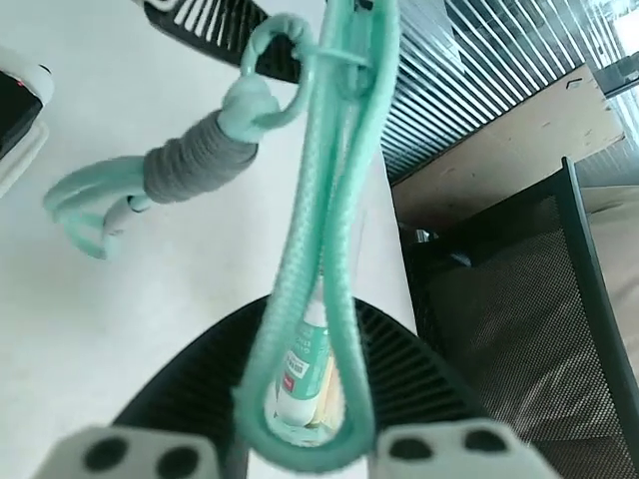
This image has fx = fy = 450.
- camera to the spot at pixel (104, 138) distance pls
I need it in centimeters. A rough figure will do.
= 37
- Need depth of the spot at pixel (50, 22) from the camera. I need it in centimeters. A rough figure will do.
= 37
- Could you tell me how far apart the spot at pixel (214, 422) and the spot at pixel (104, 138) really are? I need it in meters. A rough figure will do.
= 0.34
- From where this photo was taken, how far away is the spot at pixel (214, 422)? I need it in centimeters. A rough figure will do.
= 9
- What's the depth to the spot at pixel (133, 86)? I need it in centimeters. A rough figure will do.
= 41
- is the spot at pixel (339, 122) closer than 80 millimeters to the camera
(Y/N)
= N
